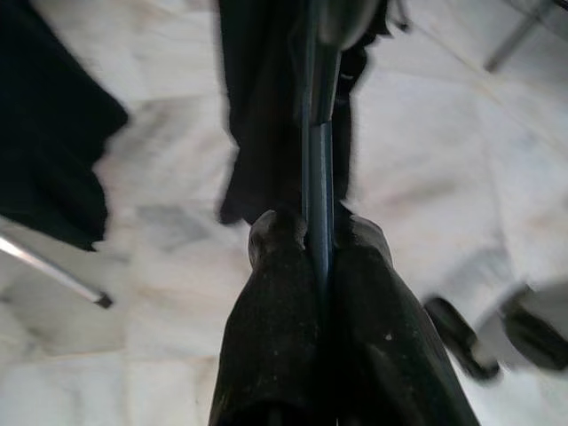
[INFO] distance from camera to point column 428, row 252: 83.4 cm
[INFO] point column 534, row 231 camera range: 84.4 cm
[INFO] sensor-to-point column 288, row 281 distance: 6.2 cm
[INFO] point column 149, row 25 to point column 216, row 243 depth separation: 22.6 cm
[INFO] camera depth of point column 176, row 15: 110.0 cm
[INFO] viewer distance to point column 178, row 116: 97.7 cm
